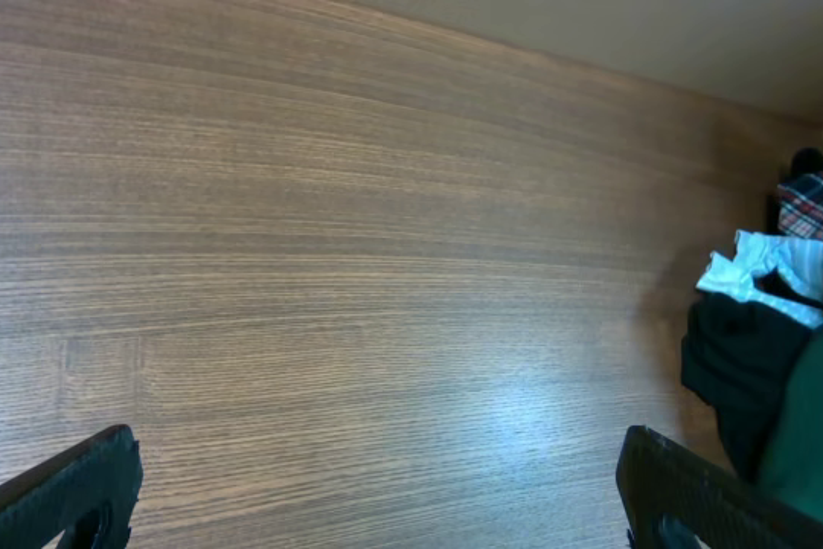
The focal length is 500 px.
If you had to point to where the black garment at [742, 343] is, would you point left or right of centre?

Right

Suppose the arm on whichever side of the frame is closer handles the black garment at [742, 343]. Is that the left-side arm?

No

